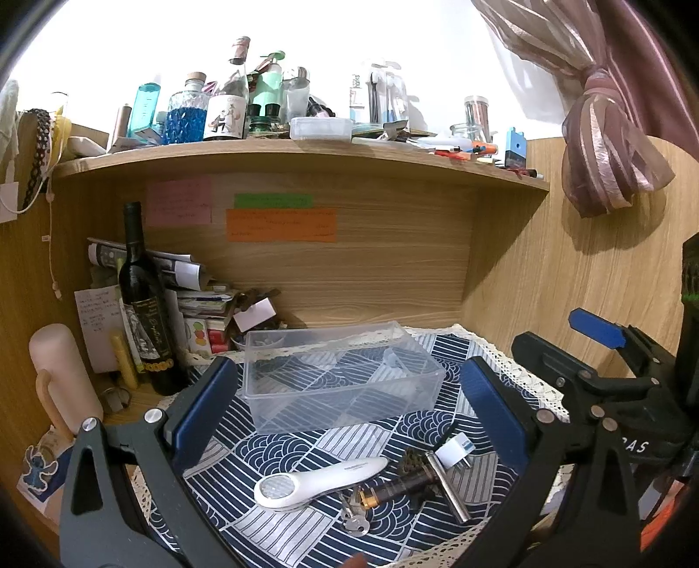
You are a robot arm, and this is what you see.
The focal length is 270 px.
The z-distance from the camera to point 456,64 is 447 mm.
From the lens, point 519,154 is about 367 mm away.
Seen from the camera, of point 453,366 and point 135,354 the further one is point 453,366.
